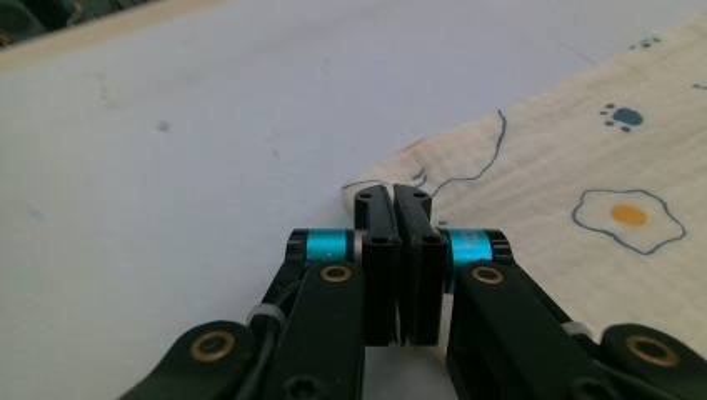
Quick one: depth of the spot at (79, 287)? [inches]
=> ~4.9 in
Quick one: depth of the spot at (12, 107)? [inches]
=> ~7.3 in
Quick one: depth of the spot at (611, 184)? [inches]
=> ~5.1 in
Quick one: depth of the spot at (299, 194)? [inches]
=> ~5.5 in
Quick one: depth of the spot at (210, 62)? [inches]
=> ~7.6 in
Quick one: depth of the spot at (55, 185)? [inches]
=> ~6.0 in
